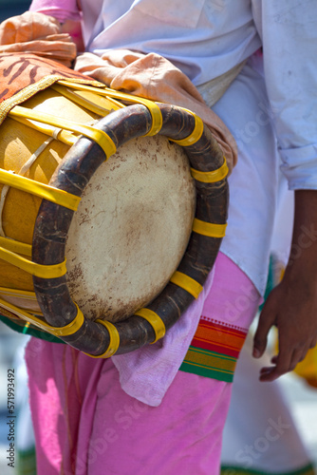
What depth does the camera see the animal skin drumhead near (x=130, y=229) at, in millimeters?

1018 mm

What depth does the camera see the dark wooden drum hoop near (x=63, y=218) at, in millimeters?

912 mm

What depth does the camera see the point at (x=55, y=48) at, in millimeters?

1110 mm

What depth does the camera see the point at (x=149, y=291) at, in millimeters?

1066 mm

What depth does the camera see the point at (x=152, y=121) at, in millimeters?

960 mm

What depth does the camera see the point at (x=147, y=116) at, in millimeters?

956 mm

